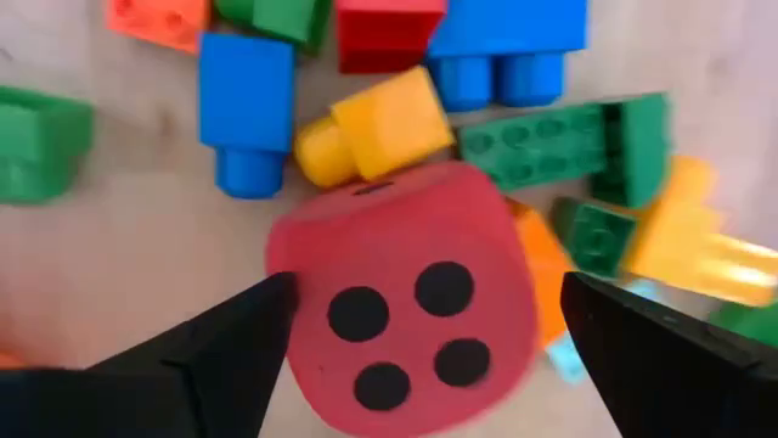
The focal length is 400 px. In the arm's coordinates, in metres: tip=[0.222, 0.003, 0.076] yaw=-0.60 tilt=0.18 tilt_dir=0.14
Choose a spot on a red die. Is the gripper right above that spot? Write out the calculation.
Red die: at (407, 298)
Where the gripper would land: (429, 290)
Error right in the picture ~ -0.006 m
Error up in the picture ~ -0.002 m
Picture right, in the arm's axes = (cos(yaw), sin(yaw)) = (cos(-0.60), sin(-0.60)) = (0.825, -0.565)
Picture up, in the arm's axes = (-sin(yaw), cos(yaw)) = (0.565, 0.825)
Move = error right * picture right + error up * picture up = -0.006 * (0.825, -0.565) + (-0.002) * (0.565, 0.825) = (-0.006, 0.002) m
Target = tip + move = (0.222, 0.003) + (-0.006, 0.002) = (0.216, 0.005) m
Distance to move = sqrt((-0.006)**2 + 0.002**2) = 0.006 m
Lined up (within 0.02 m)? 0.006 < 0.02, so yes
